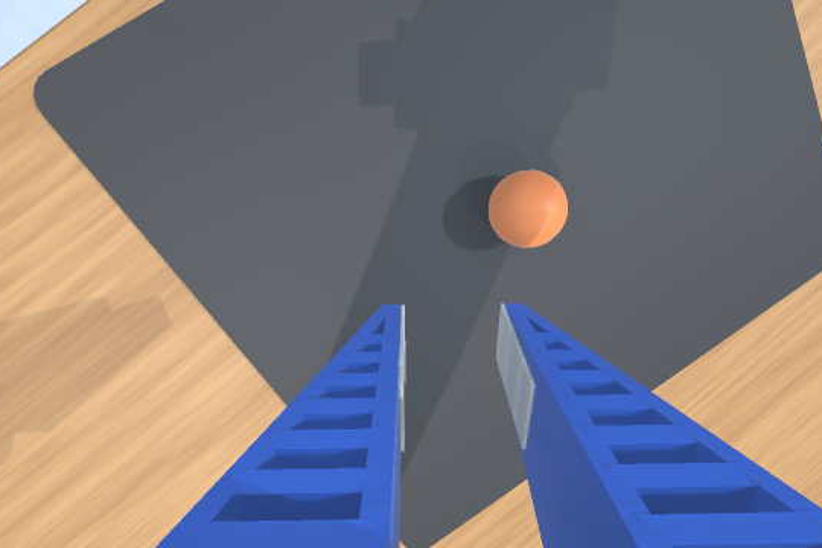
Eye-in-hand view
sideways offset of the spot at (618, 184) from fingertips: right by 12.2 centimetres
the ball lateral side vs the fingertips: right
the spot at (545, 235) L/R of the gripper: right
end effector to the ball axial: 12.2 centimetres
